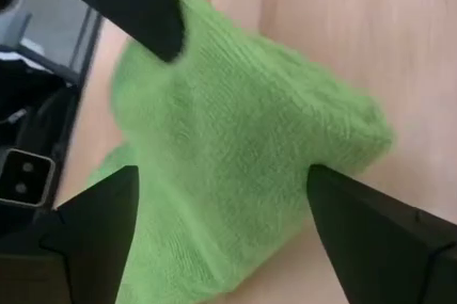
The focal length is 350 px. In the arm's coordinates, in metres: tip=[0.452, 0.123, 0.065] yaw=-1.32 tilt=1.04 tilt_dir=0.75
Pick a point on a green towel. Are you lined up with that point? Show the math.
Green towel: at (230, 148)
Spot straight below the gripper: (265, 192)
Gap right in the picture ≈ -0.004 m
Gap up in the picture ≈ 0.012 m
Picture right, in the arm's axes = (cos(yaw), sin(yaw)) = (cos(-1.32), sin(-1.32)) = (0.248, -0.969)
Picture up, in the arm's axes = (-sin(yaw), cos(yaw)) = (0.969, 0.248)
Move = gap right × picture right + gap up × picture up = -0.004 × (0.248, -0.969) + 0.012 × (0.969, 0.248) = (0.011, 0.007) m
Target = tip + move = (0.452, 0.123) + (0.011, 0.007) = (0.463, 0.130) m
Length of the move = √(0.011² + 0.007²) = 0.013 m
Lined up (within 0.02 m)? 0.013 < 0.02, so yes
